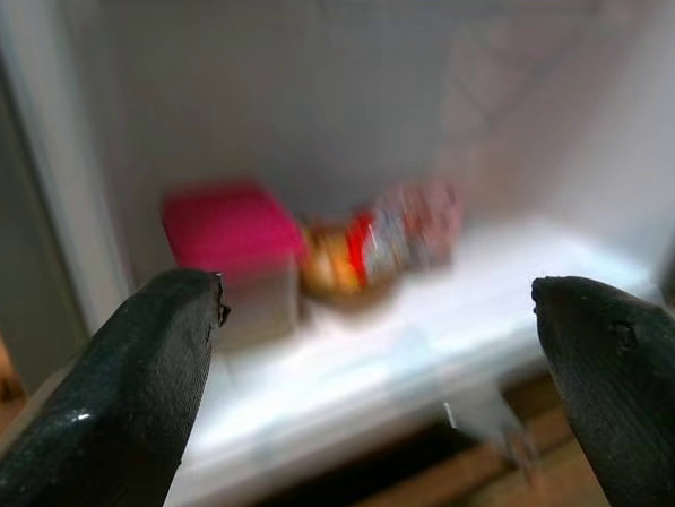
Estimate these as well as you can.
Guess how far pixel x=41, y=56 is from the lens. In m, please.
approx. 0.113 meters
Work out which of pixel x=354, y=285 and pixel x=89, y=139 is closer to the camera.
pixel x=89, y=139
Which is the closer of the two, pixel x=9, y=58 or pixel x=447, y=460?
pixel x=9, y=58
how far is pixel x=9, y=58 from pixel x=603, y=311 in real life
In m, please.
approx. 0.140 meters
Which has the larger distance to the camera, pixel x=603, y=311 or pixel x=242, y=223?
pixel x=242, y=223
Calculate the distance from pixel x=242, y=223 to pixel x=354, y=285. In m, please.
approx. 0.078 meters
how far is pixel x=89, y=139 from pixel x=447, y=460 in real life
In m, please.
approx. 0.237 meters
